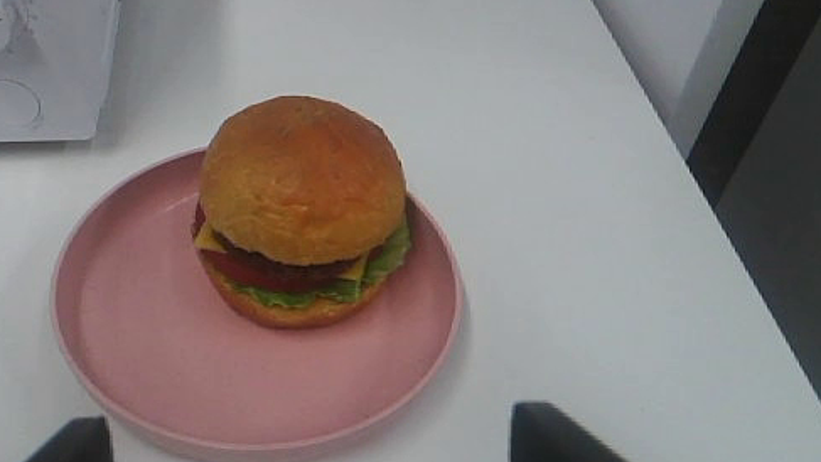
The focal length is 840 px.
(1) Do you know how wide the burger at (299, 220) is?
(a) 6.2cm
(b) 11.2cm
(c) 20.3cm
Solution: b
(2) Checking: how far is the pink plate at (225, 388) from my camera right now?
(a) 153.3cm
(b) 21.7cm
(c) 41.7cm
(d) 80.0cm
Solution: c
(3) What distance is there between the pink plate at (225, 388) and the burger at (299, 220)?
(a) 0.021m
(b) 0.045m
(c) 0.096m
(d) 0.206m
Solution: c
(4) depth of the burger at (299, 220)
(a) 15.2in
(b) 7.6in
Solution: a
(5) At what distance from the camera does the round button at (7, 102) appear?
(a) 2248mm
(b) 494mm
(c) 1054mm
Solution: b
